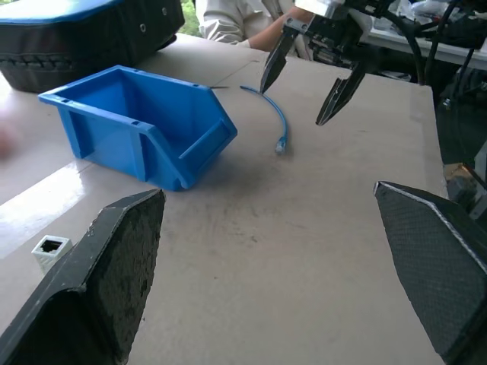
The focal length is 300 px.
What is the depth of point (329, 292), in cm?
24.9
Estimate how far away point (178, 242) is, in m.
0.28
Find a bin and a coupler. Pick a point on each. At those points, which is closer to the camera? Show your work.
Bin: at (138, 129), depth ≈ 26.3 cm
Coupler: at (48, 246), depth ≈ 21.1 cm
Depths: 21.1 < 26.3
Closer: coupler
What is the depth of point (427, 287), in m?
0.07
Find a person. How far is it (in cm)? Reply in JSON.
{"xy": [243, 18], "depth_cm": 103.1}
